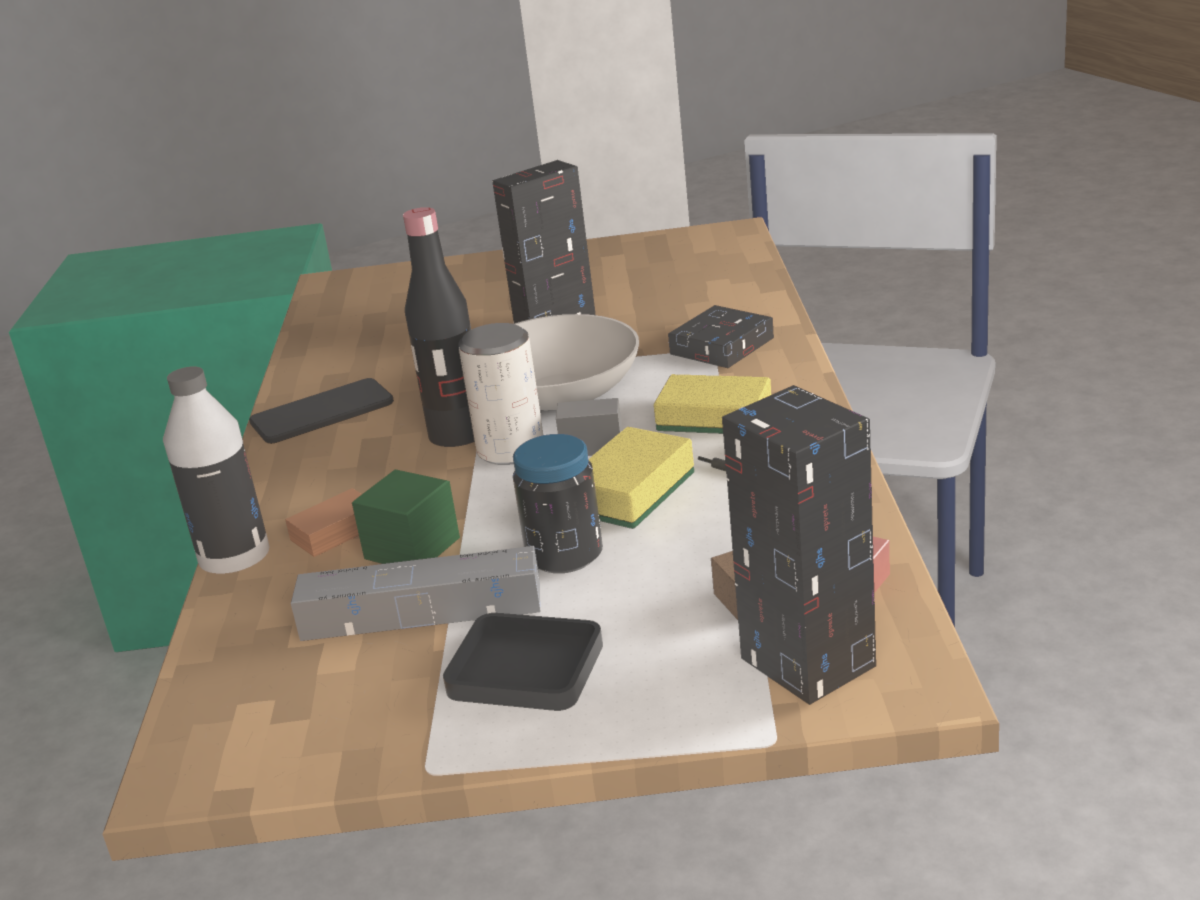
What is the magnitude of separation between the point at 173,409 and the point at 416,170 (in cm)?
368.9

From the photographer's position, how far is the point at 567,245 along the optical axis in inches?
62.03

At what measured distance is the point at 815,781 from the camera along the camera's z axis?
90.79 inches

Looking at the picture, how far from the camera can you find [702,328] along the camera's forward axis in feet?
5.081

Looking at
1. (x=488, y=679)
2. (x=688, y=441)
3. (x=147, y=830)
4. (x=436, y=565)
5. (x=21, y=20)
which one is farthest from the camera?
(x=21, y=20)

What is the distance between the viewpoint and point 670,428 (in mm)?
1402

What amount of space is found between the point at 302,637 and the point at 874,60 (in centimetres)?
466.5

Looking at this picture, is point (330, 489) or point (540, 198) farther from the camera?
point (540, 198)

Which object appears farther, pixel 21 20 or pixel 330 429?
pixel 21 20

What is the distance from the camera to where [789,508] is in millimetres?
952

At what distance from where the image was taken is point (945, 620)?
109.2 centimetres

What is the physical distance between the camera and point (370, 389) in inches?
61.08

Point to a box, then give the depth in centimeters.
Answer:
[802, 540], 95.6 centimeters

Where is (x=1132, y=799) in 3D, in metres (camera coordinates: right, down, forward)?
(0.805, 0.528, 2.194)

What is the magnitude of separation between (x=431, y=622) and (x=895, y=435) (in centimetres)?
132.2

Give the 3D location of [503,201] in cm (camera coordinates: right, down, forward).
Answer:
(-10.2, -26.2, 153.4)

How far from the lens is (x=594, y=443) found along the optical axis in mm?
1372

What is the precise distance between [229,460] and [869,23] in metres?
4.541
